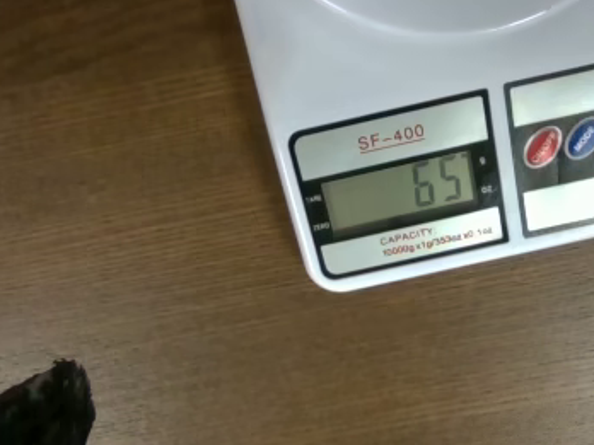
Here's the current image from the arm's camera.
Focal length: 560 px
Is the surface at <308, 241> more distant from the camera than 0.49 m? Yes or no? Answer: no
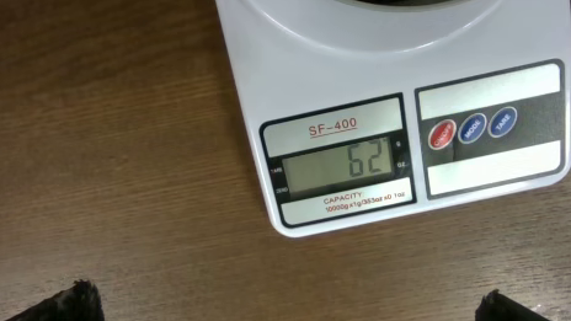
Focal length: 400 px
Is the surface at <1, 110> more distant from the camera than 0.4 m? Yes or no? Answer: no
